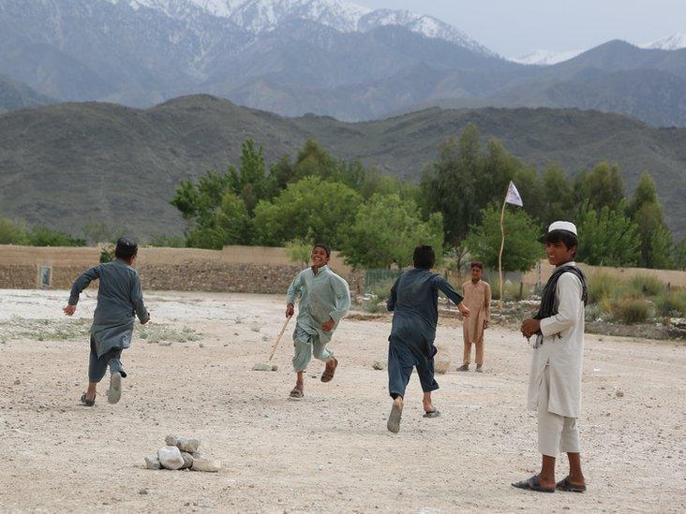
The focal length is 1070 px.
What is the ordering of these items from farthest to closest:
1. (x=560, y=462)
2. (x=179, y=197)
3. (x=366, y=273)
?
(x=179, y=197) → (x=366, y=273) → (x=560, y=462)

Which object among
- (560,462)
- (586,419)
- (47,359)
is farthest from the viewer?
(47,359)

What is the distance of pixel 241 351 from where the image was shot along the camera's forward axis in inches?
752

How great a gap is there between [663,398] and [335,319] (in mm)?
4848

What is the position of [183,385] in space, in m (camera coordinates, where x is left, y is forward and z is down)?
(2.00, 13.38, 1.61)

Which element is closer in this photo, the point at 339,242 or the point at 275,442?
the point at 275,442

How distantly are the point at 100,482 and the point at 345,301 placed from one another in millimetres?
5770

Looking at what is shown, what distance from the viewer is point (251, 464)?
773 cm

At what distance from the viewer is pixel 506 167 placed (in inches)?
2832

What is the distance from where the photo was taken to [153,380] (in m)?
13.7

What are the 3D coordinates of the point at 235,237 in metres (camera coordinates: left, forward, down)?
(6.21, 61.86, -1.14)

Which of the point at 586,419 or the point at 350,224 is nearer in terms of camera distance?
the point at 586,419

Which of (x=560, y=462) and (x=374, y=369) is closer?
(x=560, y=462)

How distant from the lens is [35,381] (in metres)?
12.9

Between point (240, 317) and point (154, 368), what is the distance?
14.6 m

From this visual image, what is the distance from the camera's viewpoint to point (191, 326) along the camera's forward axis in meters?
25.7

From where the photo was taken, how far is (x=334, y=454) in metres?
8.39

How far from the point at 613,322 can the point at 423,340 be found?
2071 centimetres

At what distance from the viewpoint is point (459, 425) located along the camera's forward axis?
422 inches

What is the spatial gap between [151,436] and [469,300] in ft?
28.5

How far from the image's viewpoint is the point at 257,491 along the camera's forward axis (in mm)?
6648

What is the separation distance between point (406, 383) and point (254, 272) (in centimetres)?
4410

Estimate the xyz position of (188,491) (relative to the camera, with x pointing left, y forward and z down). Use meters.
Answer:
(0.94, 6.53, 1.43)
